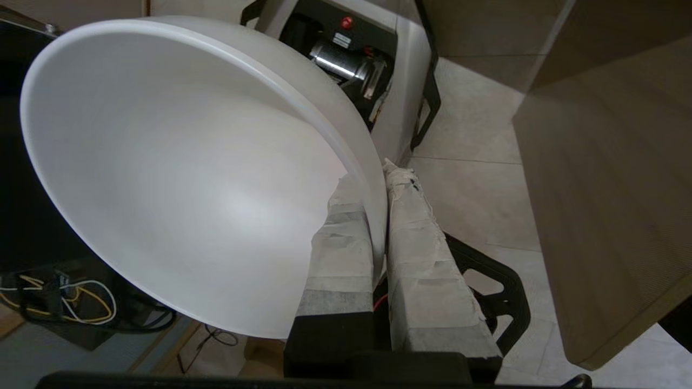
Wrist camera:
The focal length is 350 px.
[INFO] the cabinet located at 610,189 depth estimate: 15.8 inches.
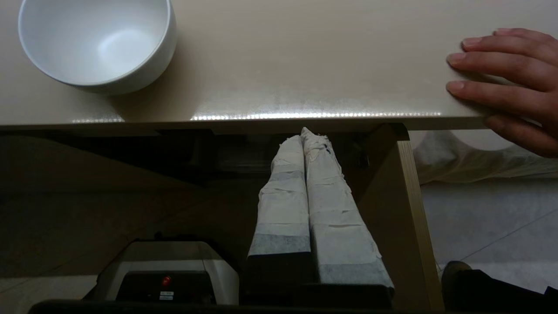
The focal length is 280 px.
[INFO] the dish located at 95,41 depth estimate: 10.1 inches.
